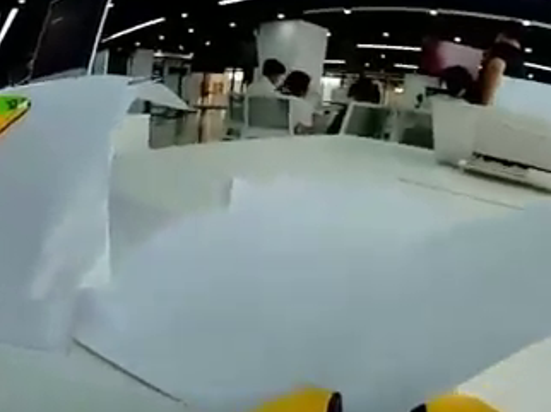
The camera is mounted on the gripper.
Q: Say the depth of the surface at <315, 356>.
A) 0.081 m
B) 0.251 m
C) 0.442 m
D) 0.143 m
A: D
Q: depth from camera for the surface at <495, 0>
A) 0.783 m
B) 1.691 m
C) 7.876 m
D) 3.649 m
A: D
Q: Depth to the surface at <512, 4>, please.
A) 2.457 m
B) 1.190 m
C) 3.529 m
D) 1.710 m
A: C
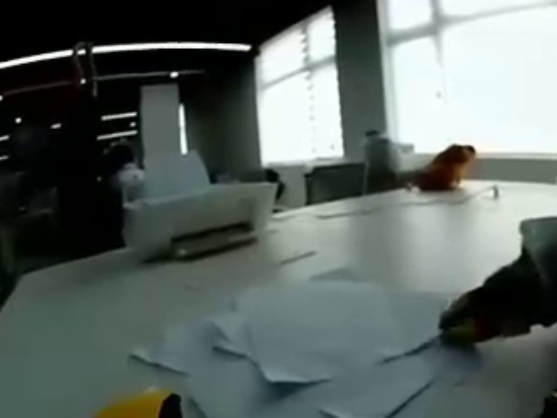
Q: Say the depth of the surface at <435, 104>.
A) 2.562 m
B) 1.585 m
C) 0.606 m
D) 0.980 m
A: A
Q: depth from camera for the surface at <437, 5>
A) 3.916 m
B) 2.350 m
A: B
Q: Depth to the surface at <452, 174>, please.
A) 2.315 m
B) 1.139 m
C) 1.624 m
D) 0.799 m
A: C
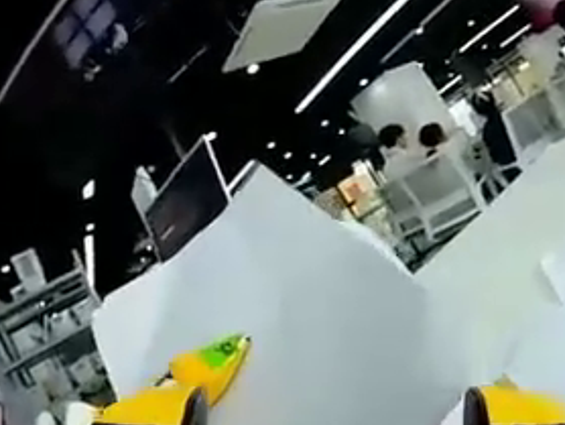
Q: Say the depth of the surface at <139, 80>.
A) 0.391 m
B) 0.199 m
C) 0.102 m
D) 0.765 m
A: D
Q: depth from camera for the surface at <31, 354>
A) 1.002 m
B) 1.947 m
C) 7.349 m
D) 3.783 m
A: D
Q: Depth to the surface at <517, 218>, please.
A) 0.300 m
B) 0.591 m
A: B
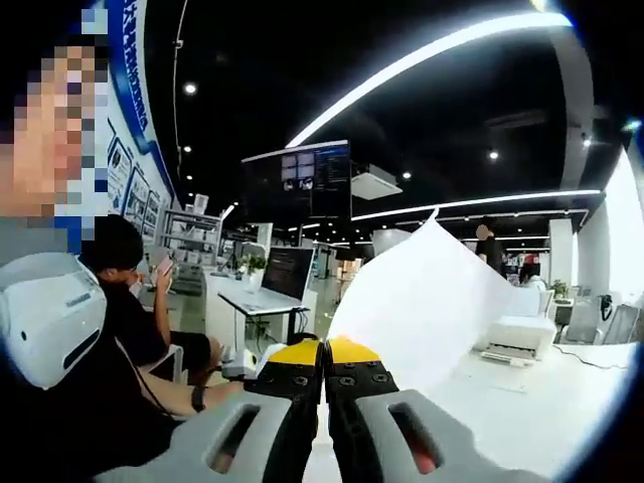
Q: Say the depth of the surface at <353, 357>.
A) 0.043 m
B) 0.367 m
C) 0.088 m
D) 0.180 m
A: C
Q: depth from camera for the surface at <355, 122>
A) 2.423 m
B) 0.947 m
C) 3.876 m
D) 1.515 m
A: A
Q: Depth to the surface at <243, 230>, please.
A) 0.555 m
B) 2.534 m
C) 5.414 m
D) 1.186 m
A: C
